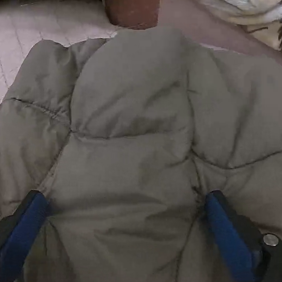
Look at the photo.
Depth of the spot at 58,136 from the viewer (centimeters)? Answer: 12.3
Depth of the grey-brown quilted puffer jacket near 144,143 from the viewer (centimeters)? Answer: 11.7
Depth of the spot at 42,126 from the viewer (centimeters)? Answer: 12.2
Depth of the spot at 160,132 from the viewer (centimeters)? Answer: 12.1
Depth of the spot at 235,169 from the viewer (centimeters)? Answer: 11.8
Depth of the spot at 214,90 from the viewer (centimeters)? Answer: 12.9
